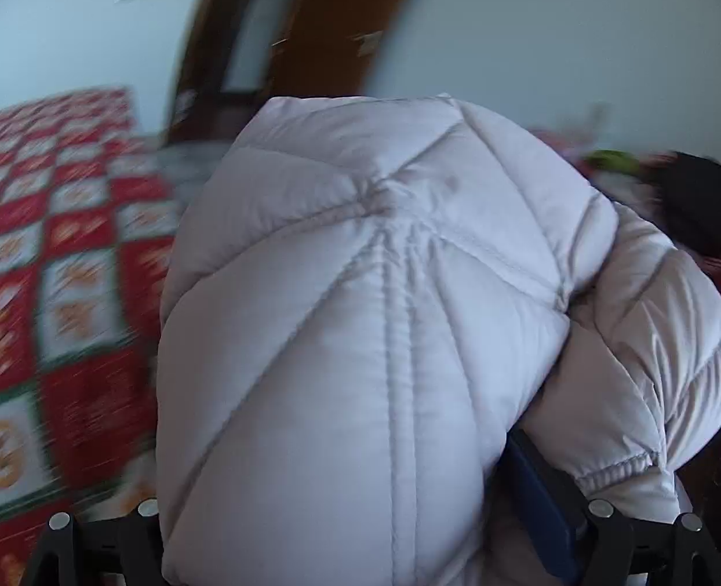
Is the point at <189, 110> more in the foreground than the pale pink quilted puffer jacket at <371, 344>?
Nope.
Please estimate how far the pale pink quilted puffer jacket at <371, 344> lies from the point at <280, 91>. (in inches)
Roughly 105.3 inches.
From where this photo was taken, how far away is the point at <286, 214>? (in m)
Its depth is about 0.086 metres.
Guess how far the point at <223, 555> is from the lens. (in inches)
Around 2.0 inches.
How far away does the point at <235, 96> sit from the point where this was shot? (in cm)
332.5 centimetres from the camera.
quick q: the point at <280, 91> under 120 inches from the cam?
Yep.
